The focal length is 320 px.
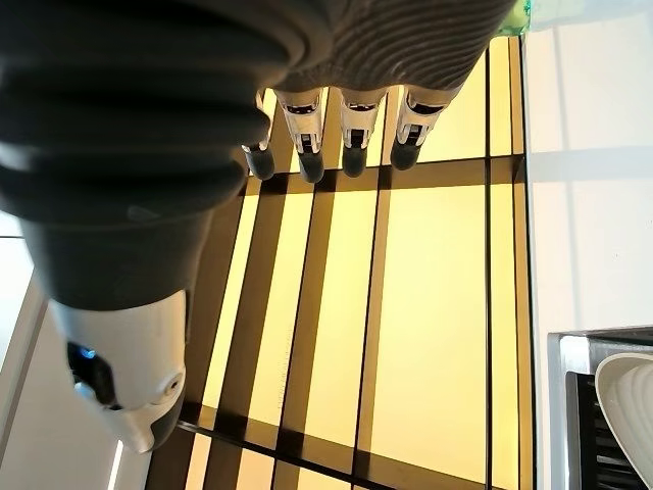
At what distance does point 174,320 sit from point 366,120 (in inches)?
4.36

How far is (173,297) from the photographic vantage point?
0.064 metres

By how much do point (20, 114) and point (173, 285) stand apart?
0.035 metres

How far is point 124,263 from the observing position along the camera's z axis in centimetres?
5.4

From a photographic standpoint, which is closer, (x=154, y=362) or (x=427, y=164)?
(x=154, y=362)

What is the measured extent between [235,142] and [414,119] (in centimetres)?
9.3

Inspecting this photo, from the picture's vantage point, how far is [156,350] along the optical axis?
66 millimetres

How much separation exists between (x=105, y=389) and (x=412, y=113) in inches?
5.02

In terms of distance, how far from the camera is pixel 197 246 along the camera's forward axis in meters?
0.065

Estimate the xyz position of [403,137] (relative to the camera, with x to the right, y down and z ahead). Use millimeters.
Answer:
(41, -56, 147)

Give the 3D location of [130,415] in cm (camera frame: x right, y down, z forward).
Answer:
(-4.0, 3.4, 6.9)

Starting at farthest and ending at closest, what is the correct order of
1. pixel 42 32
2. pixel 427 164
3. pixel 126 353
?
pixel 427 164
pixel 126 353
pixel 42 32

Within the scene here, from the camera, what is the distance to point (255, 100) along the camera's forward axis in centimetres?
5.9

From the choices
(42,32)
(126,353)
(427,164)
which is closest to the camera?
(42,32)

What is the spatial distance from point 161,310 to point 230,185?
2.8cm

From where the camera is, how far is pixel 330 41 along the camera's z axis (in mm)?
63

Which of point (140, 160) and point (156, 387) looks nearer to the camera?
point (140, 160)

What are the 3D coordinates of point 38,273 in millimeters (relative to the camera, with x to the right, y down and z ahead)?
(-49, 2, 56)

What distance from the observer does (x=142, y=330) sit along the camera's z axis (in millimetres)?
61

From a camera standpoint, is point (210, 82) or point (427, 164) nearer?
point (210, 82)

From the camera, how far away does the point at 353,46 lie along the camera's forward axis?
0.222 feet

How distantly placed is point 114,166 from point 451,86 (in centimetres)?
8.6

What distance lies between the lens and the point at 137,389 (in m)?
0.067
